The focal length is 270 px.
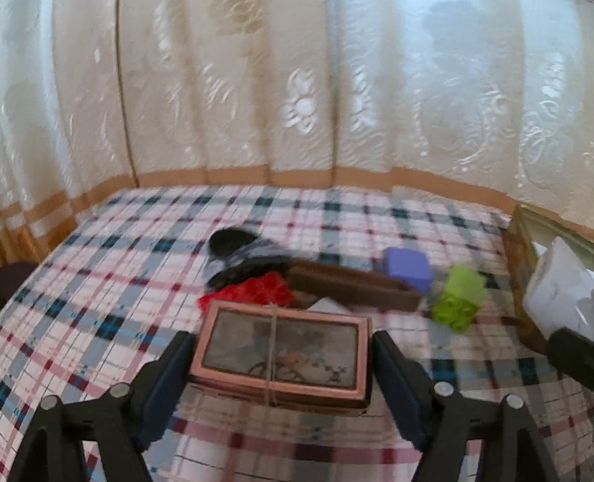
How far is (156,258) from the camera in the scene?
0.244 metres

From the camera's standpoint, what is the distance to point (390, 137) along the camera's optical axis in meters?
0.327

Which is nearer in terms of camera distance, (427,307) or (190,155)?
(427,307)

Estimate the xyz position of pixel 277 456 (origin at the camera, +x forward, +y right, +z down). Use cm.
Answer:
(10.8, -0.9, 11.1)

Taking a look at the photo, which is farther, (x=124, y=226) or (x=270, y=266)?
(x=124, y=226)

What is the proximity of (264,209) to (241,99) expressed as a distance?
152mm

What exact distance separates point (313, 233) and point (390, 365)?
7.85 inches

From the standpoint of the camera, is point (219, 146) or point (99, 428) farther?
point (219, 146)

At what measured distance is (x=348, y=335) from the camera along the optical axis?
0.105 meters

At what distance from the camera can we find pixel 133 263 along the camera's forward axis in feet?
0.776

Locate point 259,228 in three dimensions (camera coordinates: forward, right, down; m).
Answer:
(0.288, -0.040, -0.014)

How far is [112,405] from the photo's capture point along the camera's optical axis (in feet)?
0.179

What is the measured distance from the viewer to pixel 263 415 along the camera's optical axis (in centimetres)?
12.8

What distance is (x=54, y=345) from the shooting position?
0.477 feet

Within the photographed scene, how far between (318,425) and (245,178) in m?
0.333

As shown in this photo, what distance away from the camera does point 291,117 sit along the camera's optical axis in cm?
31.9

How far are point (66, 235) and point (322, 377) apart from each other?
624 mm

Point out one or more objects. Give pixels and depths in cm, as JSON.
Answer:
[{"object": "dark slipper", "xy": [236, 248], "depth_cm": 20.8}, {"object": "pink-framed flat box", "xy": [280, 342], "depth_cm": 10.2}, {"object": "purple cube", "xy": [407, 267], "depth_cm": 20.9}, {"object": "green brick", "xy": [460, 299], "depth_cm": 16.5}, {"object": "red brick", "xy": [253, 291], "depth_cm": 18.4}, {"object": "brown comb-like bar", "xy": [352, 287], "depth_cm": 18.2}]
